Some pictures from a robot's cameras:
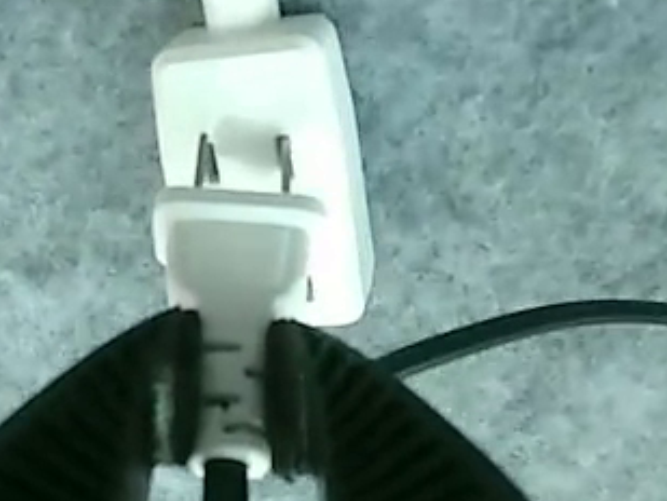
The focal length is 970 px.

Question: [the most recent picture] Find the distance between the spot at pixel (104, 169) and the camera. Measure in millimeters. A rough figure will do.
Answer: 172 millimetres

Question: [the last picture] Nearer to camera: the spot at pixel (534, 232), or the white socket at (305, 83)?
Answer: the white socket at (305, 83)

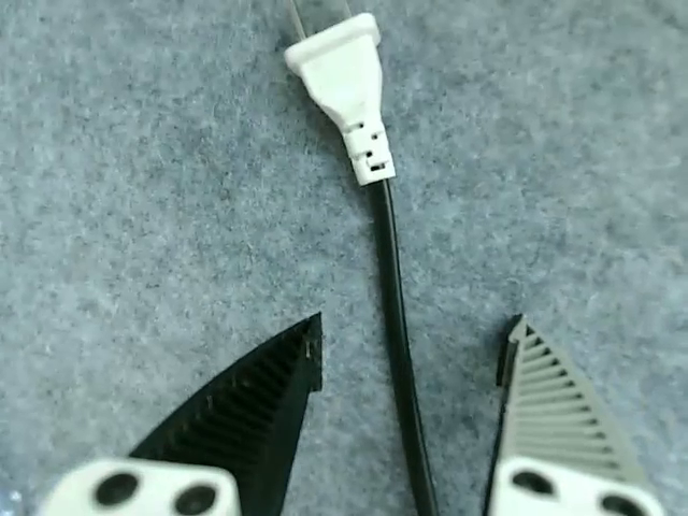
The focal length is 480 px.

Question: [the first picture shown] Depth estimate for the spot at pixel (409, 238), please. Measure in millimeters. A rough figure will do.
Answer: 175 millimetres

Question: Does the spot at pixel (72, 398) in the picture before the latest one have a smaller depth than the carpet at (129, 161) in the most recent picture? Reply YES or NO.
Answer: YES

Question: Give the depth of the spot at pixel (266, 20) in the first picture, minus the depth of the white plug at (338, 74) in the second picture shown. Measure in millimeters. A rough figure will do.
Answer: 22 millimetres

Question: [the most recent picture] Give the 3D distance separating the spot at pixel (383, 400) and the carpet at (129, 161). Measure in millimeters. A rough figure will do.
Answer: 108 millimetres

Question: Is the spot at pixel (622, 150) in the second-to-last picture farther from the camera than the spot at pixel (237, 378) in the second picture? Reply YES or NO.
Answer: YES

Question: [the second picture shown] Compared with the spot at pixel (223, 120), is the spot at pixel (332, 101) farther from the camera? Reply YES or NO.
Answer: NO

